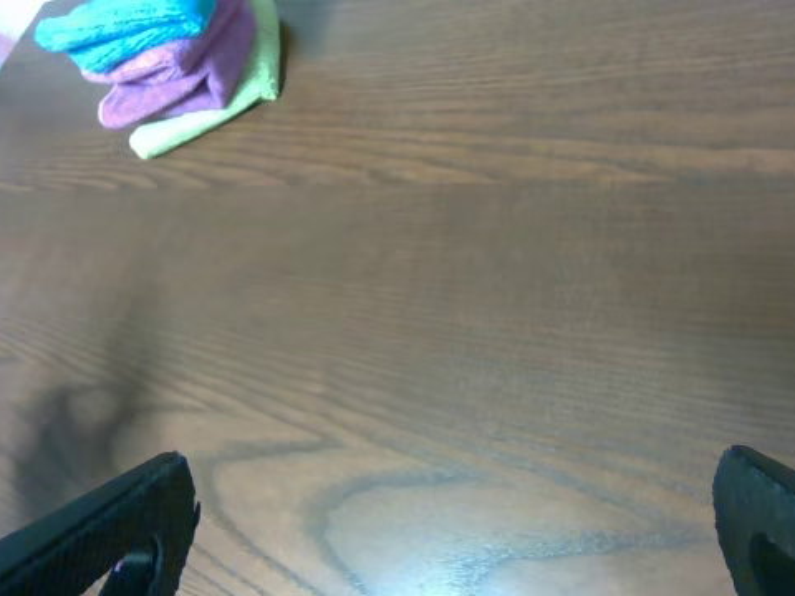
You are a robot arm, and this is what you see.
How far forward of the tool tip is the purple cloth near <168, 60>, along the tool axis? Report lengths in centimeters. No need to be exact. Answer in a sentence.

Only counting the approach direction, the purple cloth near <168, 60> is forward of the fingertip plane by 38 centimeters.

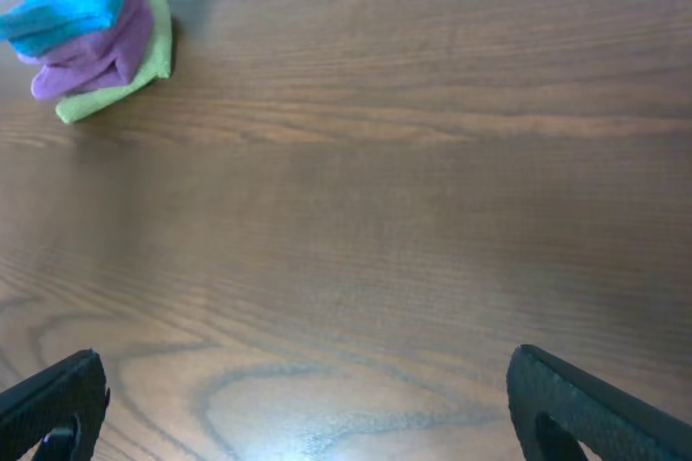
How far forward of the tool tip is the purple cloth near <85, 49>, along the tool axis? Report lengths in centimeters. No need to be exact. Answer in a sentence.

Only counting the approach direction, the purple cloth near <85, 49> is forward of the fingertip plane by 38 centimeters.

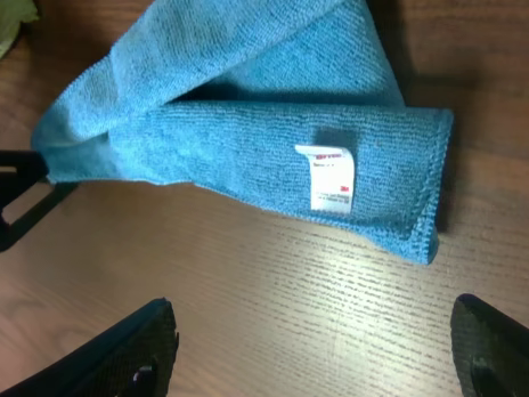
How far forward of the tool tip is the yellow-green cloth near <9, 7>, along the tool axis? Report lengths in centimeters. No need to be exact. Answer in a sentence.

Only counting the approach direction, the yellow-green cloth near <9, 7> is forward of the fingertip plane by 24 centimeters.

